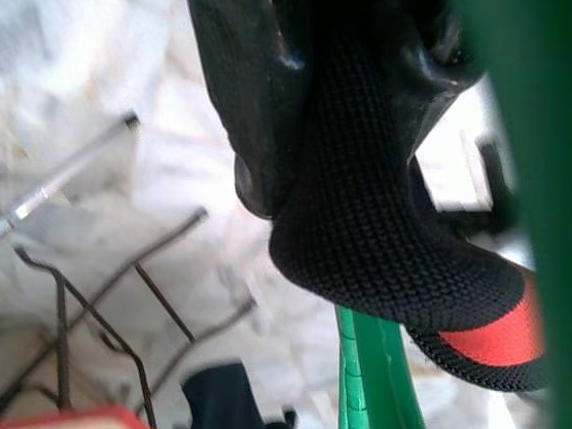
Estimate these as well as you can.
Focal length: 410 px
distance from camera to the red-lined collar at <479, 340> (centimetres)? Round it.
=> 7 cm.
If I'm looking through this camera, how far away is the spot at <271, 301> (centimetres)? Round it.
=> 136 cm.
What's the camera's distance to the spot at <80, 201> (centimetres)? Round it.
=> 110 cm.
